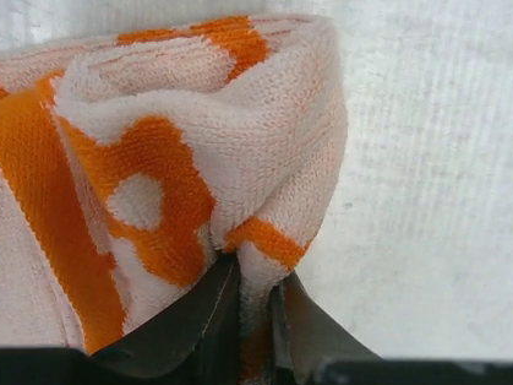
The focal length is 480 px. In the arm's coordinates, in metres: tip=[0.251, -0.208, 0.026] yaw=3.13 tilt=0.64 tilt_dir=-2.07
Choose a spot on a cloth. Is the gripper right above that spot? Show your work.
Cloth: at (70, 180)
Going straight down, the gripper lands at: (245, 251)
Gap right in the picture: about -0.049 m
Gap up in the picture: about 0.032 m
Picture right, in the arm's axes = (cos(yaw), sin(yaw)) = (cos(3.13), sin(3.13)) = (-1.000, 0.012)
Picture up, in the arm's axes = (-sin(yaw), cos(yaw)) = (-0.012, -1.000)
Move = gap right * picture right + gap up * picture up = -0.049 * (-1.000, 0.012) + 0.032 * (-0.012, -1.000) = (0.049, -0.033) m
Target = tip + move = (0.251, -0.208) + (0.049, -0.033) = (0.300, -0.241) m
Length of the move = sqrt(0.049^2 + (-0.033)^2) = 0.059 m
Lined up (within 0.02 m)? 0.059 >= 0.02, so no
